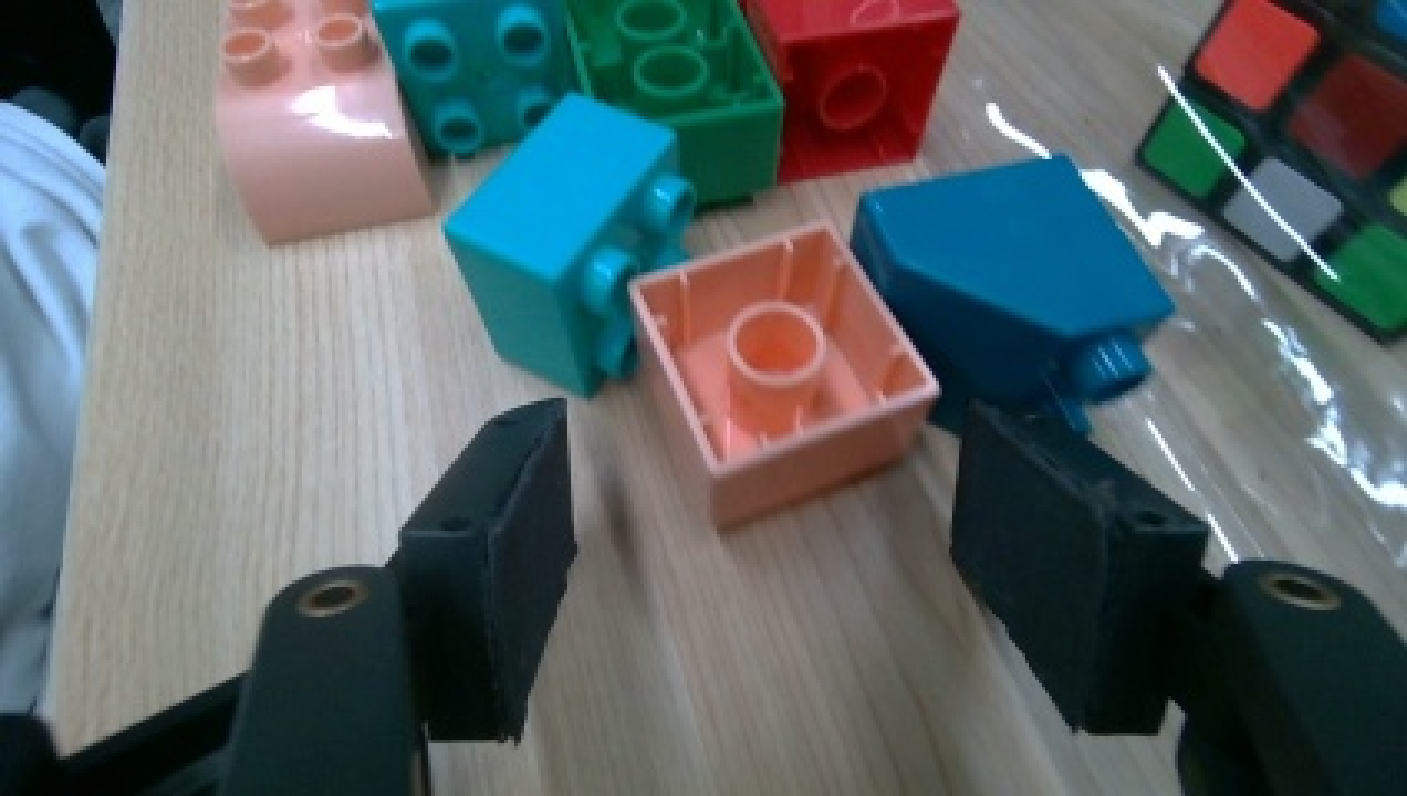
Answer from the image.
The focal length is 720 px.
What gripper opening do I need for the teal brick at pixel (559, 240)? Answer in a sentence.
Side to side, the width of the teal brick at pixel (559, 240) is about 26 mm.
the depth at the dark blue brick at pixel (1003, 283)? Answer in a sentence.
The image puts the dark blue brick at pixel (1003, 283) at a depth of 92 mm.
Checking: how far is the teal brick at pixel (559, 240) from my camera right now? Answer in a sentence.
The distance between the lens and the teal brick at pixel (559, 240) is 95 mm.
Estimate the distance that separates the teal brick at pixel (559, 240) and the dark blue brick at pixel (1003, 283). Answer in a sentence.
The teal brick at pixel (559, 240) and the dark blue brick at pixel (1003, 283) are 58 mm apart.
Please estimate the real-world length of the teal brick at pixel (559, 240), taking its longest visible dimension. Answer in a sentence.
The longest side of the teal brick at pixel (559, 240) is approximately 43 mm.
